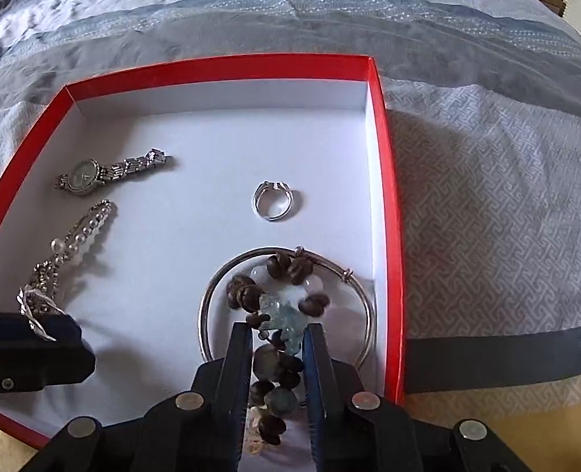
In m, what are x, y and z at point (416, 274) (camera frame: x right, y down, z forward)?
(0.055, 0.016, 0.147)

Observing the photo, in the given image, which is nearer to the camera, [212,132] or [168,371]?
[168,371]

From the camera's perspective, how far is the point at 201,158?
0.19 m

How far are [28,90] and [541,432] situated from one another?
0.46 meters

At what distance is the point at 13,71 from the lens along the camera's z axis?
317 mm

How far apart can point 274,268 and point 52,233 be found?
0.13 m

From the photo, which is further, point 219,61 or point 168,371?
point 219,61

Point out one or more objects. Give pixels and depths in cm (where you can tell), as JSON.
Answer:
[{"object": "red box", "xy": [389, 221], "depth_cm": 12.3}, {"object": "beaded bracelet", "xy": [277, 370]}]

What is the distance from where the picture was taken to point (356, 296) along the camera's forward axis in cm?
13.9

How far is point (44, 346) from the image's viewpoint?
10.0cm

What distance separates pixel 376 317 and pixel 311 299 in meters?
0.03

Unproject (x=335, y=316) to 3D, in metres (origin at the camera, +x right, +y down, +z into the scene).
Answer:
(0.018, 0.031, 0.135)

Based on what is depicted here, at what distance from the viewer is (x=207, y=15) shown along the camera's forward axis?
1.082 ft

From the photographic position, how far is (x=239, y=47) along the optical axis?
271 millimetres

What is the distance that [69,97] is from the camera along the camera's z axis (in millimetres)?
196

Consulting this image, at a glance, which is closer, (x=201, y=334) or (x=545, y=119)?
(x=201, y=334)

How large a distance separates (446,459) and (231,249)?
0.12 metres

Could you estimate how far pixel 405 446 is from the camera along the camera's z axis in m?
0.06
